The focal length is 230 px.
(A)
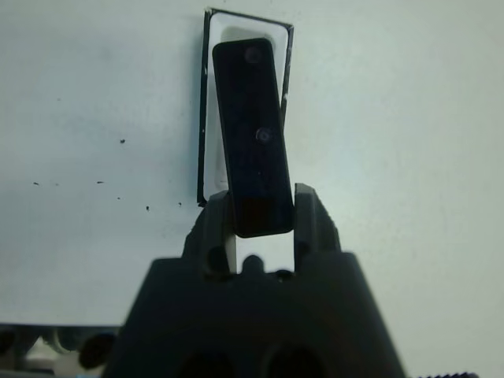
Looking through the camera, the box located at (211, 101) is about 134mm away.
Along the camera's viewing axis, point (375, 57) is 170mm out.
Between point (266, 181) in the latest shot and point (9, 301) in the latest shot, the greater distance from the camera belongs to point (9, 301) in the latest shot.
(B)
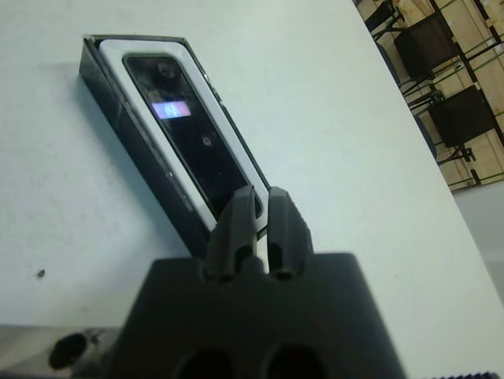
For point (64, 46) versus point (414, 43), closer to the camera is point (64, 46).
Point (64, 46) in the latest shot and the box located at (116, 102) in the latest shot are 45mm apart.
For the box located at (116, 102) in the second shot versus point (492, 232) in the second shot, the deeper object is point (492, 232) in the second shot.
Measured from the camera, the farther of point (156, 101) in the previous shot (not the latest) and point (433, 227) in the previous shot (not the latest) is point (433, 227) in the previous shot (not the latest).
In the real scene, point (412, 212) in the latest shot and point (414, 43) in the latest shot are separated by 2444mm, point to point.
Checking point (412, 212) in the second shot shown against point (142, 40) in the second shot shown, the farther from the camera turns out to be point (412, 212) in the second shot shown.
